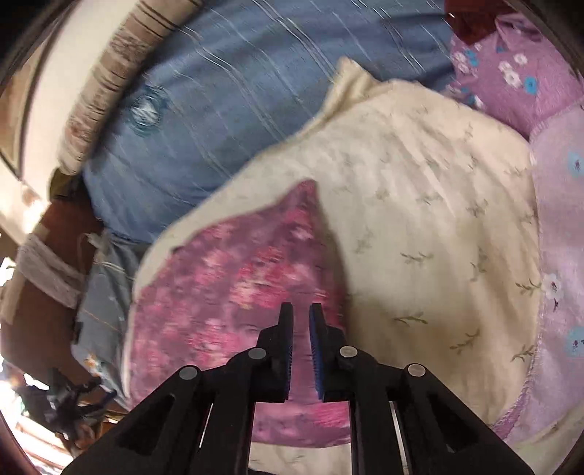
(1) Under 30 centimetres from the camera, the surface at (344, 187)? True or false?
Solution: True
(2) does the surface at (239, 79) exceed 19 centimetres in distance from the camera
True or false?
Solution: True
(3) When you look at this photo, can you tell me which of the two, the surface at (257, 207) or the surface at (412, 220), is positioned farther away from the camera that took it?
Solution: surface at (257, 207)
(4) Along the viewing direction, how far away is the surface at (190, 191)? (in cm) Roughly is fine. Leave out the unit.
Solution: 50
(5) I wonder if the surface at (184, 138) is further away from the camera than the surface at (388, 71). True or false?
Solution: True
